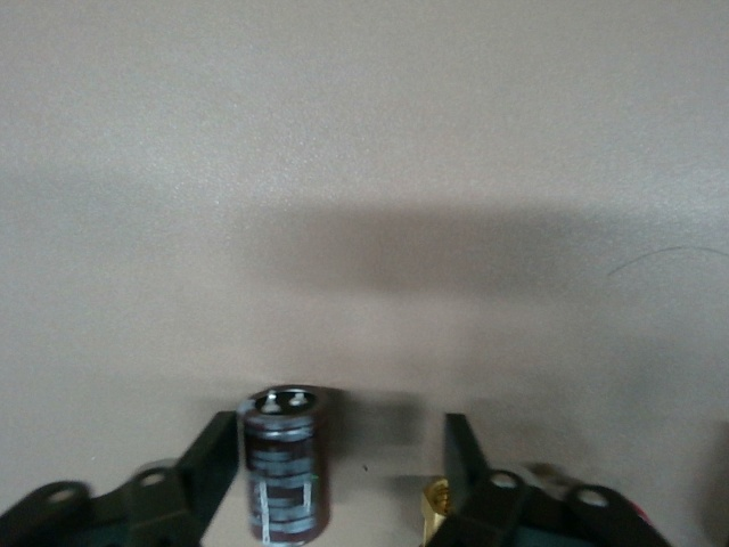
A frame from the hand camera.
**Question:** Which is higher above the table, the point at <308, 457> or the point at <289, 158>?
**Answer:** the point at <308, 457>

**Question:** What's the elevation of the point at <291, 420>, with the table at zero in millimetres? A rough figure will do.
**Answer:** about 27 mm

